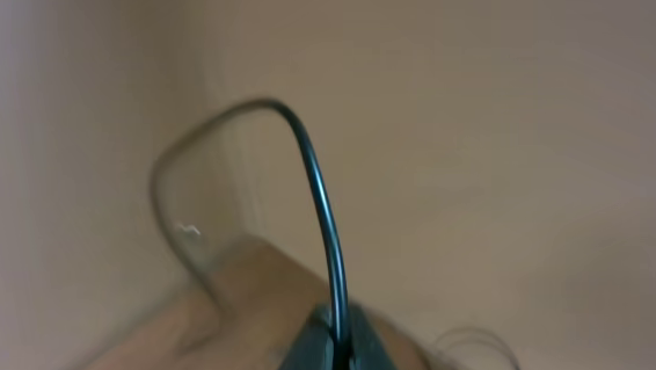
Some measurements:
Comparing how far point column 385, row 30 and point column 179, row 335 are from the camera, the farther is point column 179, row 335.
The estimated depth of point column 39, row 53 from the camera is forty-three centimetres.
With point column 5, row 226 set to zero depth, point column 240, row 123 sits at fourteen centimetres.
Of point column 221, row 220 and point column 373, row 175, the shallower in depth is point column 373, row 175.
